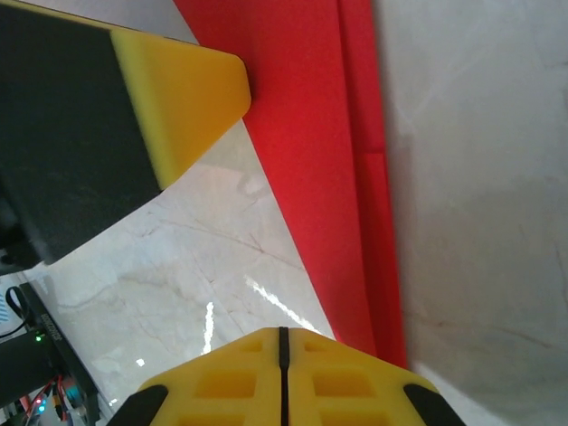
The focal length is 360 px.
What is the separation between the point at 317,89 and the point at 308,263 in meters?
0.050

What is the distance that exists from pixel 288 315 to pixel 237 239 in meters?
0.033

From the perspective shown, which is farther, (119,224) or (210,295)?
(119,224)

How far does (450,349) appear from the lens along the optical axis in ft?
0.280

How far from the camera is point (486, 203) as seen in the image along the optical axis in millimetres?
72

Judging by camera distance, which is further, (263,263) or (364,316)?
(263,263)

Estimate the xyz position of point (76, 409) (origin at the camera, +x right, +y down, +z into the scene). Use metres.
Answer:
(-0.221, 0.209, 0.372)

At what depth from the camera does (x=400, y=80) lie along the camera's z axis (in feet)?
0.253

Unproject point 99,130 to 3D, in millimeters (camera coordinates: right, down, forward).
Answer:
(-38, -17, 73)

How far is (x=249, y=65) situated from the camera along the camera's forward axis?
0.102m

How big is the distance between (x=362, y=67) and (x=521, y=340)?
68 millimetres

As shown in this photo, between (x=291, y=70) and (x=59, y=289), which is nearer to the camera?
(x=291, y=70)

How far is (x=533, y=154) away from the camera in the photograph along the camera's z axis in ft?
0.213

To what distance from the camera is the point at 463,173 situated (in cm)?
7.4

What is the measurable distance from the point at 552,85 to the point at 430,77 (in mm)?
21

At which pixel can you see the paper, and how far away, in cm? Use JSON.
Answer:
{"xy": [310, 130], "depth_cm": 9.4}

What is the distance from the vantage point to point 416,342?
0.299 feet

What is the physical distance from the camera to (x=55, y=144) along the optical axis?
7.1 cm
